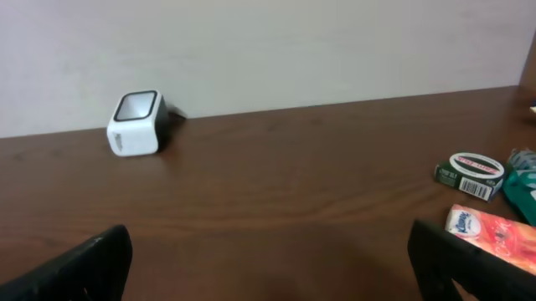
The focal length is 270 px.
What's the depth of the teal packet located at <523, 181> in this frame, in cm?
30.1 centimeters
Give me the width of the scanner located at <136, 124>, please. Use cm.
11.1 centimeters
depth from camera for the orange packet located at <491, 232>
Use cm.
25.5 centimeters
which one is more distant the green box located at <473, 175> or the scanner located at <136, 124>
The scanner
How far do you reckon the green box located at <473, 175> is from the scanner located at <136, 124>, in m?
0.495 meters
